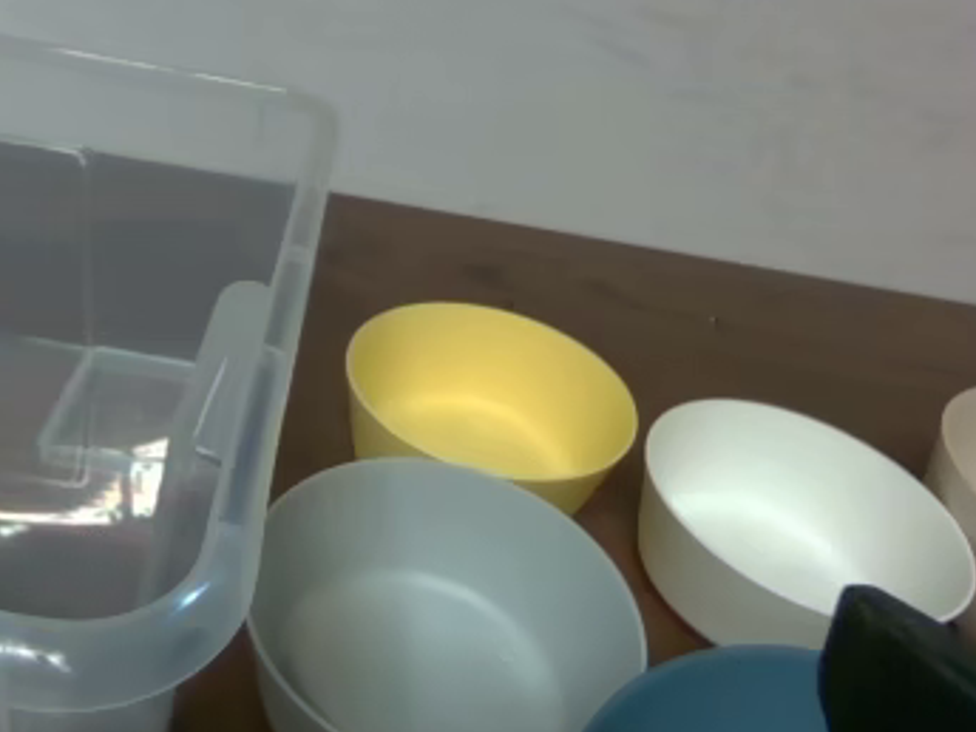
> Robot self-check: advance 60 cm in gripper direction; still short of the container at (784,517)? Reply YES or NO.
NO
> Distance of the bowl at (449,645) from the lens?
30.3 cm
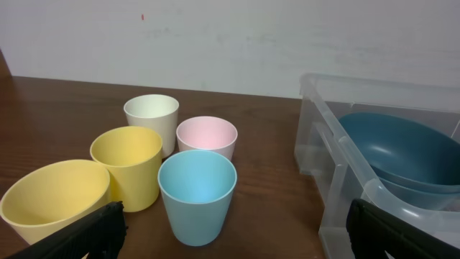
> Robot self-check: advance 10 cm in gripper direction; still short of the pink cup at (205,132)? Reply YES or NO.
YES
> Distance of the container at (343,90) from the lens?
36.3 cm
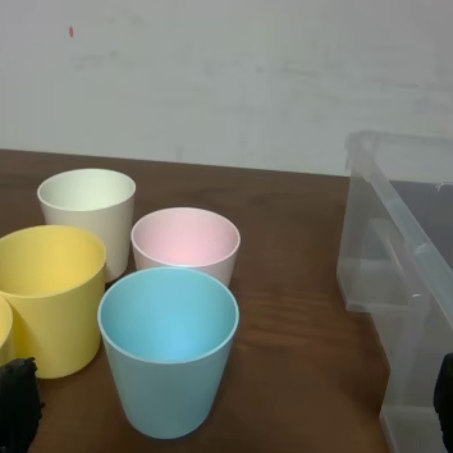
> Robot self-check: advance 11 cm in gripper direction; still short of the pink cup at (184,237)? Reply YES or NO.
YES
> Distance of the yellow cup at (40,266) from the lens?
31.3 cm
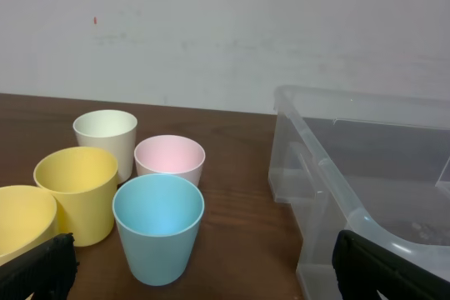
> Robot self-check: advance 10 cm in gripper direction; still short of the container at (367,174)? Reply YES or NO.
YES
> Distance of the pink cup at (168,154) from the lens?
36.8 cm
